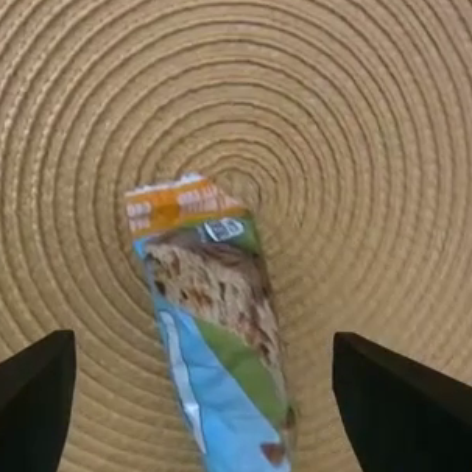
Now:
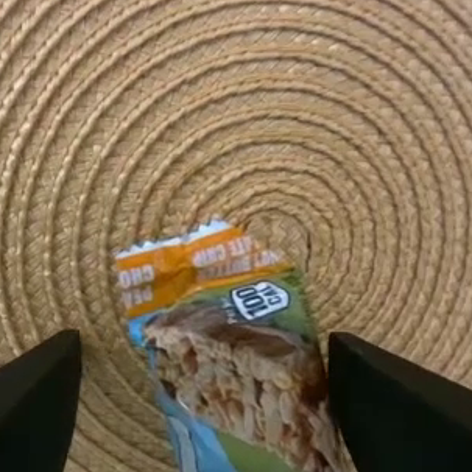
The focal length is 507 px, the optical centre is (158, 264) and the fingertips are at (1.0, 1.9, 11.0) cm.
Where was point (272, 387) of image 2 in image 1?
[232, 287]
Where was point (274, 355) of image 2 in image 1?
[234, 266]
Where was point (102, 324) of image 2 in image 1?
[110, 253]
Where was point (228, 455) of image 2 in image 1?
[202, 334]
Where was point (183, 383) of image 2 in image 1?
[170, 283]
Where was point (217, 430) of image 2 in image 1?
[194, 317]
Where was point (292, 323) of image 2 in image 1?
[246, 245]
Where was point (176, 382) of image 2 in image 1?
[166, 282]
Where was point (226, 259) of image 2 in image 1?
[200, 200]
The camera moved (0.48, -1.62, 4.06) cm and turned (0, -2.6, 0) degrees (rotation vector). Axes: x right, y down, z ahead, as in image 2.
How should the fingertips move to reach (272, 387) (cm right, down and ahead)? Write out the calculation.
Same point in image 1: (232, 287)
Lens distortion: small
Corrected for the turn = (232, 287) rotated by (0, 2.6, 0) degrees = (256, 287)
Parallax in y = 287 − 387 = -100 px
Pixels from centre = 287 − 264 = 23 px
Depth = (focal length × move down − pixels from centre × move ahead) ÷ parallax = (507 × (-1.62) − 23 × 4.06) ÷ (-100) = (-821.34 − 93.38) ÷ (-100) = -914.72 ÷ (-100) = 9.1 cm
Right of the camera = (x − centre x) × depth ÷ focal length = (272 − 158) × 9.1 ÷ 507 = 2.0 cm
Down from the camera = (y − centre y) × depth ÷ focal length = (387 − 264) × 9.1 ÷ 507 = 2.2 cm
Offset = (right, down, depth) − fingertips = (2.0, 2.2, 9.1) − (1.0, 1.9, 11.0) = (1.0, 0.3, -1.9) cm
Is that point where the fingertips would close? yes
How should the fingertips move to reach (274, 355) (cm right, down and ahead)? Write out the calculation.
Same point in image 1: (234, 266)
Lens distortion: small
Corrected for the turn = (234, 266) rotated by (0, 2.6, 0) degrees = (258, 266)
Parallax in y = 266 − 355 = -89 px
Pixels from centre = 266 − 264 = 2 px
Depth = (focal length × move down − pixels from centre × move ahead) ÷ parallax = (507 × (-1.62) − 2 × 4.06) ÷ (-89) = (-821.34 − 8.12) ÷ (-89) = -829.46 ÷ (-89) = 9.3 cm
Right of the camera = (x − centre x) × depth ÷ focal length = (274 − 158) × 9.3 ÷ 507 = 2.1 cm
Down from the camera = (y − centre y) × depth ÷ focal length = (355 − 264) × 9.3 ÷ 507 = 1.7 cm
Offset = (right, down, depth) − fingertips = (2.1, 1.7, 9.3) − (1.0, 1.9, 11.0) = (1.1, -0.2, -1.7) cm
Is that point where the fingertips would close? yes
